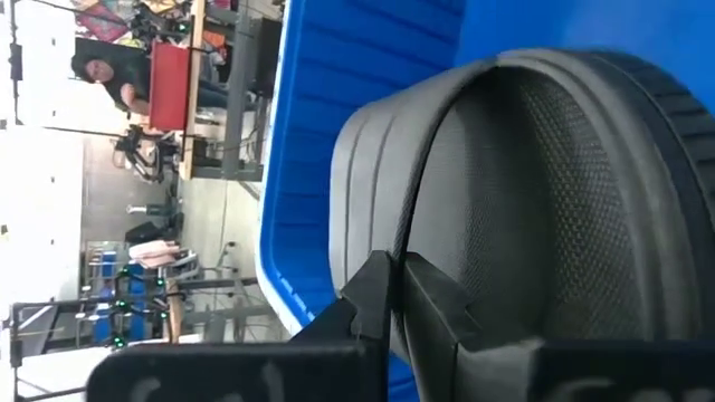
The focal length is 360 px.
pixel (251, 198) distance from lens - 379.2 cm
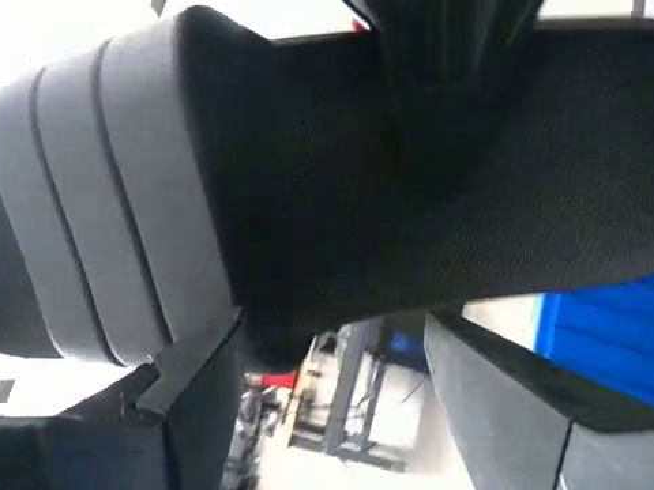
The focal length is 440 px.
pixel (33, 217) distance from lens - 14.2 cm
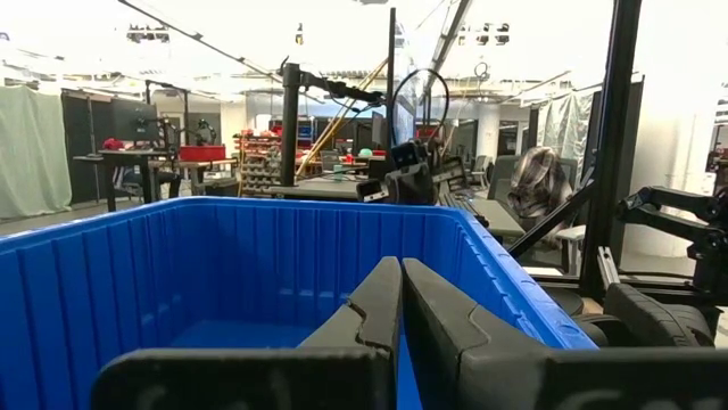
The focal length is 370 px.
pixel (225, 78) distance from lens - 528.4 cm
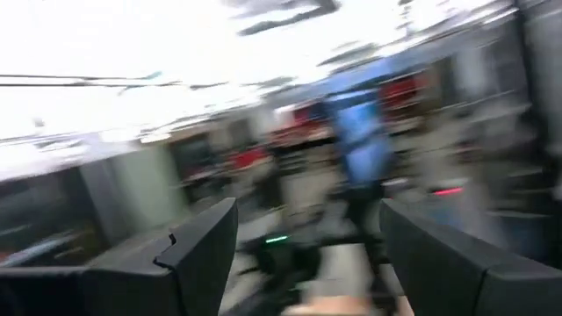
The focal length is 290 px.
pixel (435, 295) distance from lens - 7.3 cm
